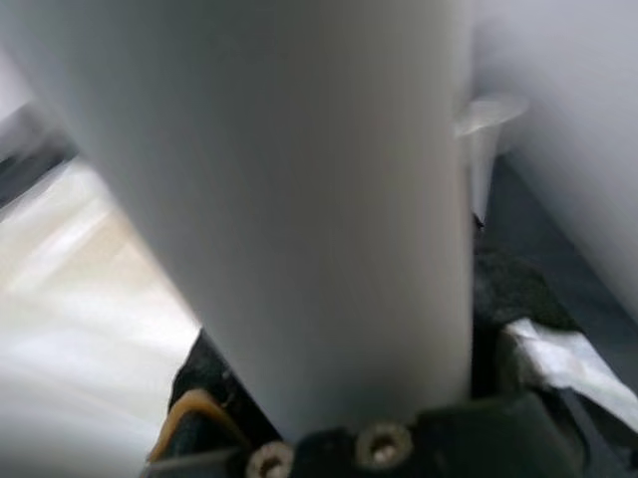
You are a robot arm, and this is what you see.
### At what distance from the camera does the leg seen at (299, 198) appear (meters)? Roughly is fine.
0.05 m

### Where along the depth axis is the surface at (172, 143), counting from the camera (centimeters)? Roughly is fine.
5 cm

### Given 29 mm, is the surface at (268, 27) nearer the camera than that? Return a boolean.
False

